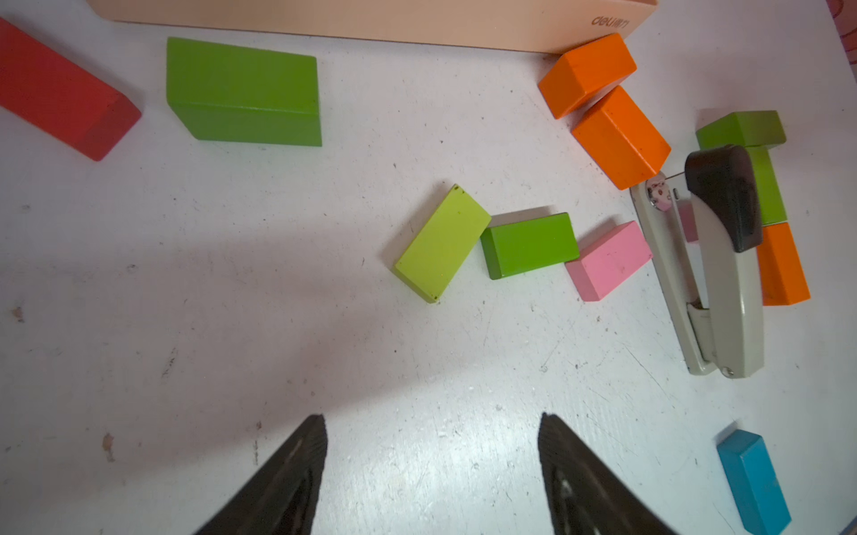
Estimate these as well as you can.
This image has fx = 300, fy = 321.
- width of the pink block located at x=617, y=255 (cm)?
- About 3.1 centimeters, judging by the image.
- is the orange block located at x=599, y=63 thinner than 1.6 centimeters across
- no
